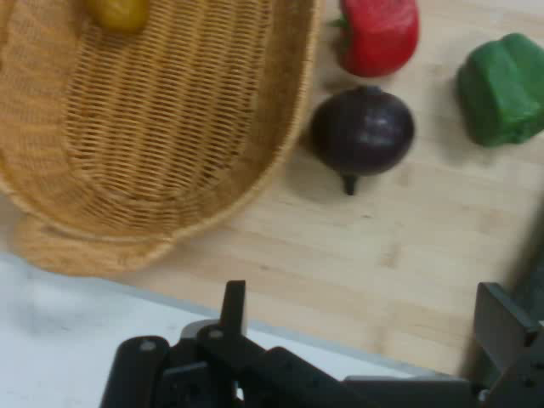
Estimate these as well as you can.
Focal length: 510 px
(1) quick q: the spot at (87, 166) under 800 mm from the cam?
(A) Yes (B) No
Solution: (A)
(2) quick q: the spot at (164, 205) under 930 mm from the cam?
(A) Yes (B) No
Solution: (A)
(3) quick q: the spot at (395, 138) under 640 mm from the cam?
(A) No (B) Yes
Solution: (B)
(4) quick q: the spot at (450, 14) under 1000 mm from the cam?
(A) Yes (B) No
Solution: (A)
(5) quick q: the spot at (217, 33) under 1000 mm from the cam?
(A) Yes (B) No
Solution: (A)
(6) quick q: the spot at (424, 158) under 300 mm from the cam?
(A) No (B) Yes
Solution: (A)
